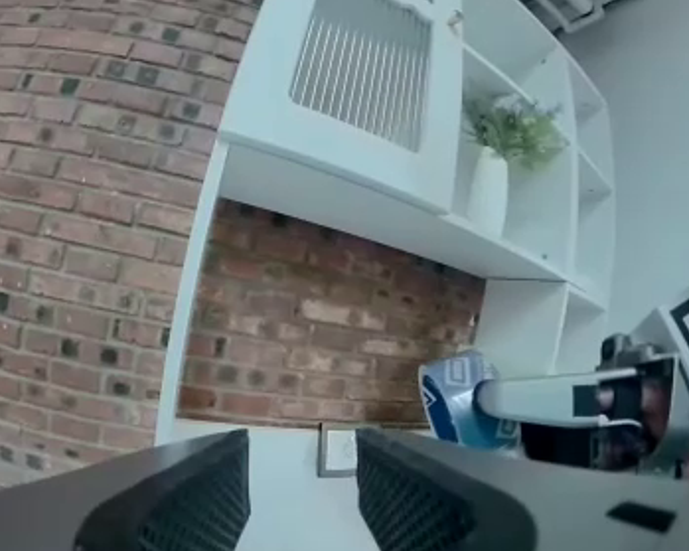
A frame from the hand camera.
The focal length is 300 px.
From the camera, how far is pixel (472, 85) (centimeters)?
Its depth is about 52 centimeters.

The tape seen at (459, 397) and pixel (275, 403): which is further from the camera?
Pixel (275, 403), I'd say.

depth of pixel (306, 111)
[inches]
Close to 12 inches.

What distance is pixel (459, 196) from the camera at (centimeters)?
63 centimeters.

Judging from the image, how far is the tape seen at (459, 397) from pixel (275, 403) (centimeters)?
Straight line: 54 centimeters.

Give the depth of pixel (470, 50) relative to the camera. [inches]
About 18 inches from the camera.

